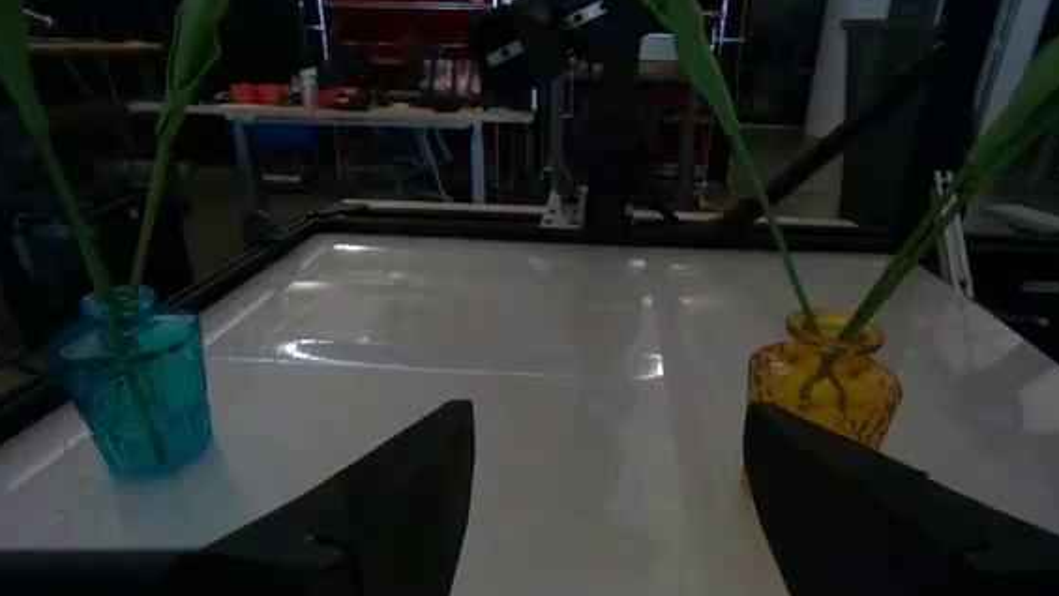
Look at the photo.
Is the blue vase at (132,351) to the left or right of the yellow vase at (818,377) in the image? left
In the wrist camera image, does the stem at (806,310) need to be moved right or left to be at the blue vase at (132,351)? left
